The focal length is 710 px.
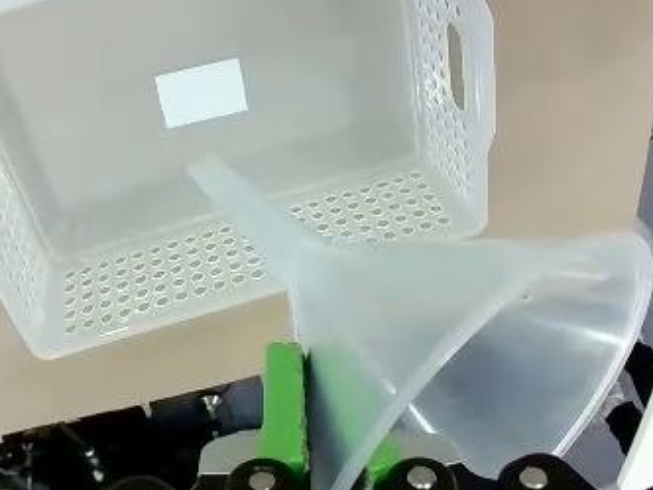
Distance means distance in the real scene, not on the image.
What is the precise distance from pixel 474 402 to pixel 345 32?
11.56 inches

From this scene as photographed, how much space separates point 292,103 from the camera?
1.407ft

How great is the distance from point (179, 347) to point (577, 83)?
35.1 cm

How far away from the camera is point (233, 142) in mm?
435

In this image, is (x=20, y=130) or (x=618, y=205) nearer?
(x=20, y=130)

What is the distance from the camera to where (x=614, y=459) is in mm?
2672

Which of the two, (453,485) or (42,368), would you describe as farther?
(42,368)

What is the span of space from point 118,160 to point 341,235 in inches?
5.70

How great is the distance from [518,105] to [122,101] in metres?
0.265

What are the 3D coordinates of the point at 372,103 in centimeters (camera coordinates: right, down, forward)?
(3.0, -8.9, 44.5)

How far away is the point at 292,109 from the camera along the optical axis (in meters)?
0.432

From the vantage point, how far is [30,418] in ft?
1.746

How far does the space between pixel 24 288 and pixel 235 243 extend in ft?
0.439

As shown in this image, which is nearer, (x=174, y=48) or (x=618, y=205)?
(x=174, y=48)

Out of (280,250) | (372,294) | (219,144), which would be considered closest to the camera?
(372,294)

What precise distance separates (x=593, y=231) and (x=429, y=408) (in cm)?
45.4

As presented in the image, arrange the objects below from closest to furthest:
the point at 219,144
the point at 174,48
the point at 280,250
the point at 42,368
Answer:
the point at 280,250 → the point at 174,48 → the point at 219,144 → the point at 42,368

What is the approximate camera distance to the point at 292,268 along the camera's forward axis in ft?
0.561

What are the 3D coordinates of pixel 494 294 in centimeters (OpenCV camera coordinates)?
(2.7, 0.8, 11.1)

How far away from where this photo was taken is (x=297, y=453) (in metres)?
0.113

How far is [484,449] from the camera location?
0.166 m

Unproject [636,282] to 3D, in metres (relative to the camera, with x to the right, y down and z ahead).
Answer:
(0.066, 0.008, 0.142)

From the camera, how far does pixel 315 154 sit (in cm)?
45.7
